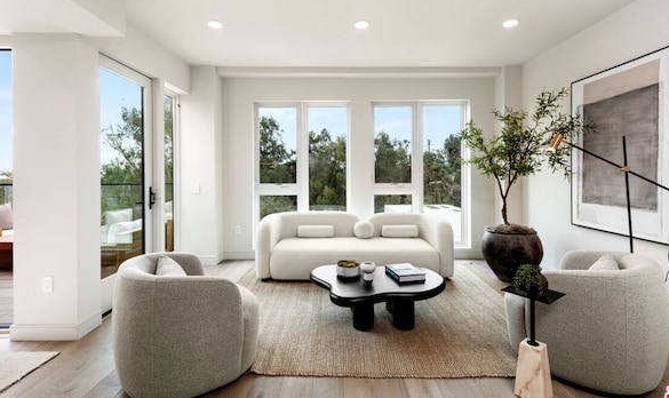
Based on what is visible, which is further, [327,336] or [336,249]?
[336,249]

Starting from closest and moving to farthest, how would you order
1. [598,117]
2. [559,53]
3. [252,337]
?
1. [252,337]
2. [598,117]
3. [559,53]

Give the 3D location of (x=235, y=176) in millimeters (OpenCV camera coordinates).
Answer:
(-1428, -320, 5100)

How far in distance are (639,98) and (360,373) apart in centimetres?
313

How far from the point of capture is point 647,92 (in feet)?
9.06

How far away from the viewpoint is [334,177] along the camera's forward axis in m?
5.18

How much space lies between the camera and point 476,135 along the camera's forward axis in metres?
3.94

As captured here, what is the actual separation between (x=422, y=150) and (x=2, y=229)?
6.41 meters

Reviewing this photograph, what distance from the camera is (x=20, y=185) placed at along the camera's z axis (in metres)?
2.68

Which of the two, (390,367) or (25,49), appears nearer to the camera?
(390,367)

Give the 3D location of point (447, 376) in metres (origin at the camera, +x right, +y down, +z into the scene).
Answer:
(0.68, 1.06, 2.05)

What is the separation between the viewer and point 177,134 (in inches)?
188

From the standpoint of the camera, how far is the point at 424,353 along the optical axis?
2.32m

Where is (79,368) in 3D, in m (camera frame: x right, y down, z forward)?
(-1.61, 1.08, 2.26)

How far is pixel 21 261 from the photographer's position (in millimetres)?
2698

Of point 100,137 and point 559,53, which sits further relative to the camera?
point 559,53

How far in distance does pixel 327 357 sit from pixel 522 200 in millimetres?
3723

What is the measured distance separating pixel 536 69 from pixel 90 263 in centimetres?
521

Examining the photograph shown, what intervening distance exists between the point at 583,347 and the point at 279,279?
296cm

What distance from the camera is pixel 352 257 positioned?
3902mm

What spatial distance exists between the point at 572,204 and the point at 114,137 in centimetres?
472

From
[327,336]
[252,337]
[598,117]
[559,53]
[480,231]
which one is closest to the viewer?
[252,337]

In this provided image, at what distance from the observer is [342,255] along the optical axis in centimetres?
393
